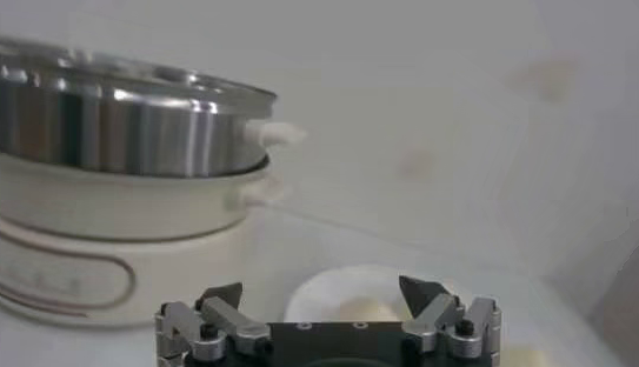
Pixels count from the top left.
[request] Is the surface at column 301, row 128 less than 28 centimeters away from where the picture was taken? Return a boolean.
[reply] false
[request] Report the depth value at the surface at column 400, row 135. No need to be exact.
[reply] 66 centimeters
[request] What's the distance to the surface at column 115, row 26 from the camera position? No need to be exact.
[reply] 72 centimeters
[request] Depth to the surface at column 466, row 139, please. No need to be exact.
[reply] 64 centimeters
[request] what's the real distance the surface at column 400, row 135 to the surface at column 115, row 26
No need to be exact.
[reply] 57 centimeters
[request] is the surface at column 111, row 39 nearer to camera compared to the surface at column 608, row 172
Return a boolean.
[reply] false
[request] Not the pixel distance, the real one: how far is the surface at column 466, row 139 from the surface at column 315, row 100? No need to be exact.
[reply] 26 centimeters
